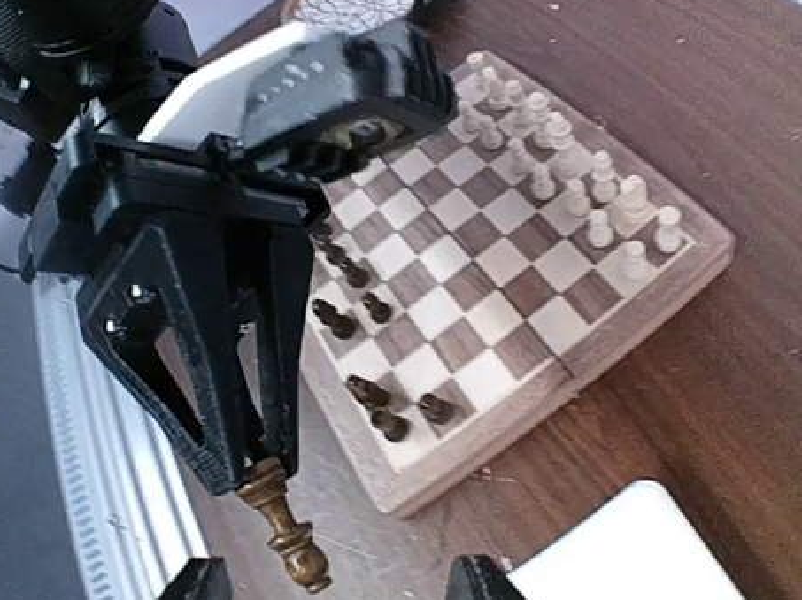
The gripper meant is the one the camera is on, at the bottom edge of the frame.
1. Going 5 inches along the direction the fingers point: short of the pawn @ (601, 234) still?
yep
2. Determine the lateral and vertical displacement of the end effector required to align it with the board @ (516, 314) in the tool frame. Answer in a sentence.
In the tool frame, pointing the fingers straight at the board @ (516, 314) calls for a shift of 4.6 inches to the right and 3.5 inches down.
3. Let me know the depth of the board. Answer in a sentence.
The camera is separated from the board by 14.6 inches.
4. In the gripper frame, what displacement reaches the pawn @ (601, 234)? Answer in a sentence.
Measured from the fingertips in the end effector's frame, the pawn @ (601, 234) lies 6.8 inches to the right, 1.6 inches down and 11.0 inches forward.
